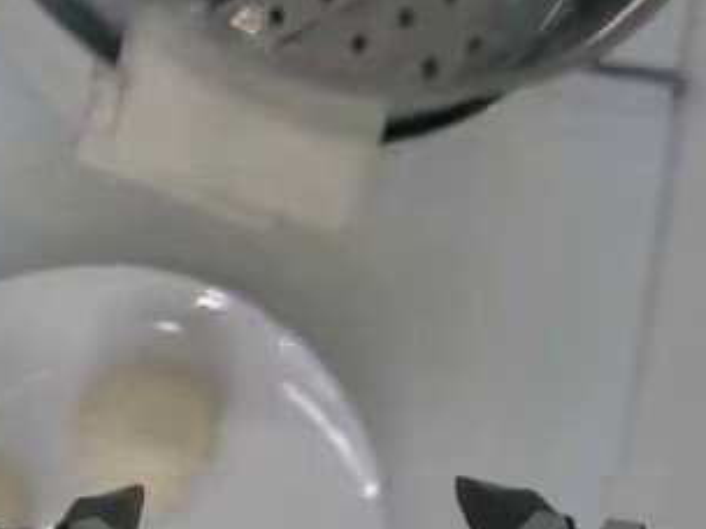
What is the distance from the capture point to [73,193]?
0.40 meters

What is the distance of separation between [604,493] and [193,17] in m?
0.43

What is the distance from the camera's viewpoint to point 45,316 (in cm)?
37.0

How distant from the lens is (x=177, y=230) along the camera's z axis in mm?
416

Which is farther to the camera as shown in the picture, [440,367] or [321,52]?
[440,367]

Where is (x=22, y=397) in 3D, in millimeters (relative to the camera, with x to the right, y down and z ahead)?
(-169, 68, 372)

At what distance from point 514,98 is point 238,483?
29.8cm

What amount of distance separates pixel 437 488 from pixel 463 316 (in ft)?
0.35

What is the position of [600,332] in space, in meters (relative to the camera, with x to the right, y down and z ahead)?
(0.162, 0.047, 0.526)

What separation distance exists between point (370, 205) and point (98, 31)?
234mm

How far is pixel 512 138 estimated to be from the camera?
510 mm

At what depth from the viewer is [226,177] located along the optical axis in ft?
0.77

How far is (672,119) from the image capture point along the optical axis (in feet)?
1.85

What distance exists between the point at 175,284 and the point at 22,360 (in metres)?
0.09

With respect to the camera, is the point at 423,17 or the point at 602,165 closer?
the point at 423,17

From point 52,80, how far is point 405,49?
193 mm

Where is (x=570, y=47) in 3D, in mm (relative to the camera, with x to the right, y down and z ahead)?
(72, -73, 275)

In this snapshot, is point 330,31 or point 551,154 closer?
point 330,31

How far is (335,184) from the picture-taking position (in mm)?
247

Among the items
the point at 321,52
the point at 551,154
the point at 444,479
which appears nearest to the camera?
the point at 321,52

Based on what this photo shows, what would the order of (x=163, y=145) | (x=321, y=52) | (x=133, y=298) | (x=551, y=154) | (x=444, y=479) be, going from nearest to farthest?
(x=163, y=145)
(x=321, y=52)
(x=133, y=298)
(x=444, y=479)
(x=551, y=154)

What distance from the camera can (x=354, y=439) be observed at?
0.42 meters

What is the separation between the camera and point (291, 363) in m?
0.41
